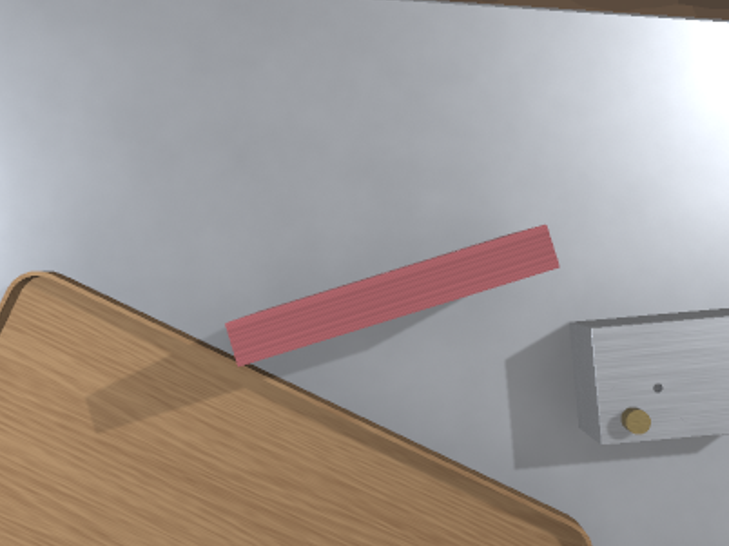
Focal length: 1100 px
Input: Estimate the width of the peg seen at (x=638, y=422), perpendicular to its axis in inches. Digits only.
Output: 0.5
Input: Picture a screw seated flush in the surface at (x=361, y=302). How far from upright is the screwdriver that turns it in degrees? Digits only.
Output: 0
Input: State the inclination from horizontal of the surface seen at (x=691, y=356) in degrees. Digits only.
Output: 0
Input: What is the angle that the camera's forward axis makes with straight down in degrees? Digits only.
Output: 1
